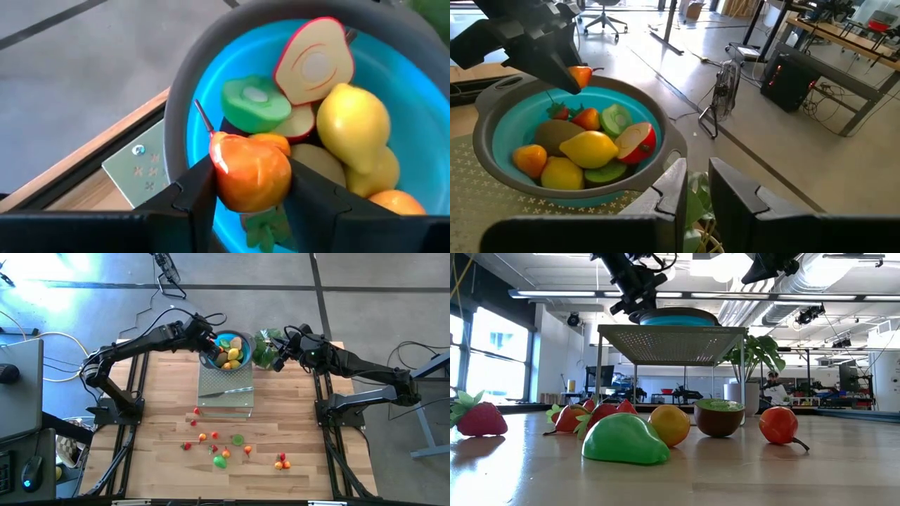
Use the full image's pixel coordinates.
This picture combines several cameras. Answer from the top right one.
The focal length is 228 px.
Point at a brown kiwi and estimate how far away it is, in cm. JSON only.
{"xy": [556, 134], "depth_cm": 27.3}
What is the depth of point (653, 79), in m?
2.52
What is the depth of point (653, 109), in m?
0.31
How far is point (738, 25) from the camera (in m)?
4.97
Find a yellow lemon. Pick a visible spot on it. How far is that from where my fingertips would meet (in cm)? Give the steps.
Where the fingertips would meet: pixel (701, 165), depth ≈ 10.9 cm
Yellow lemon: pixel (594, 149), depth ≈ 25.0 cm
Forward = object depth − fingertip depth = 25.0 − 10.9 = 14.1 cm
Right of the fingertips ≈ -10.4 cm
Down from the fingertips ≈ 0.6 cm
Distance = √(forward² + right² + down²) = √(14.1² + (-10.4)² + 0.6²) = 17.5 cm
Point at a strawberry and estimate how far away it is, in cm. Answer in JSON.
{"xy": [559, 111], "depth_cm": 30.3}
